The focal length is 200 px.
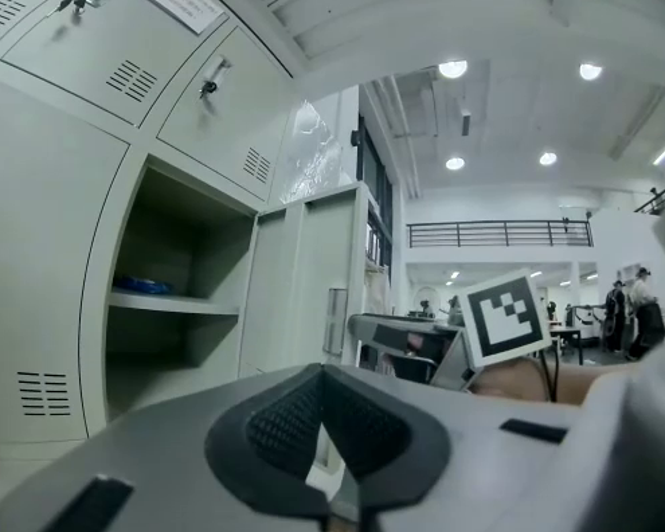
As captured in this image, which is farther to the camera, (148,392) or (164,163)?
(148,392)

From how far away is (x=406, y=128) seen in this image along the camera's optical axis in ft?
13.054

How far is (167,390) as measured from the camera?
1.117 feet

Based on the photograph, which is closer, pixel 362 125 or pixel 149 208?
pixel 149 208

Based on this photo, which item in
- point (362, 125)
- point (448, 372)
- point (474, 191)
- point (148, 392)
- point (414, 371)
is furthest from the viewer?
point (474, 191)

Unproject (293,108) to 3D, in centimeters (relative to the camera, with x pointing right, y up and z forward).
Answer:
(-11.0, 47.4, 51.2)

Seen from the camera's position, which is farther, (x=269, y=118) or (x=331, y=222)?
(x=269, y=118)

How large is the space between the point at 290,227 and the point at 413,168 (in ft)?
20.022

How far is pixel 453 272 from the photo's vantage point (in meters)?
5.805

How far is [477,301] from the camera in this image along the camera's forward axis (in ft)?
0.466

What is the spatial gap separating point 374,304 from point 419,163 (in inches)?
190.24

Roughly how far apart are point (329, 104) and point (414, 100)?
3214mm

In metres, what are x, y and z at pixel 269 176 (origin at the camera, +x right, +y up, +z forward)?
(-0.146, 0.211, 0.440)

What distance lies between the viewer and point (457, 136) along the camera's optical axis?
4.144m

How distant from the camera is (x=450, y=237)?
5638 mm

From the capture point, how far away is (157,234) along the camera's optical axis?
0.508 metres

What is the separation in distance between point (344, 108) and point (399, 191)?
3.994 metres

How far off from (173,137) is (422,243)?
645.6cm

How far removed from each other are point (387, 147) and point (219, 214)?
4942 mm

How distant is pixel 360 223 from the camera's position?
28.9 cm

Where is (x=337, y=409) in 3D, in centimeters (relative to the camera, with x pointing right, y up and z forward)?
(0.3, -7.1, 8.9)

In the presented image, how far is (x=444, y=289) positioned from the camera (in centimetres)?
622.9

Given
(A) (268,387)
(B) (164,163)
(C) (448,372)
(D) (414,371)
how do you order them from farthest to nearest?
(B) (164,163) > (D) (414,371) > (C) (448,372) > (A) (268,387)
